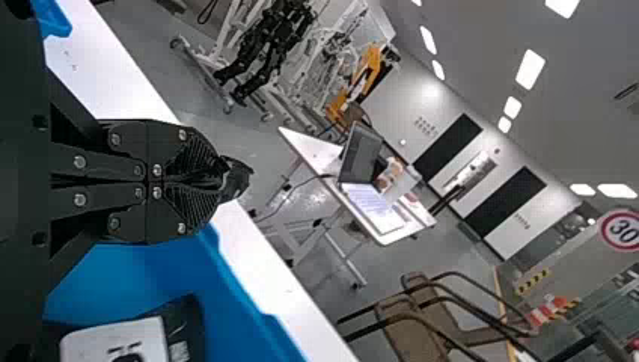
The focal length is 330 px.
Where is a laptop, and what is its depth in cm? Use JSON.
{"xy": [365, 144], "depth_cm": 131.7}
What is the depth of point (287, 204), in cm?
256.0
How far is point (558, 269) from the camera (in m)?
6.689
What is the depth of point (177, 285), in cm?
30.6
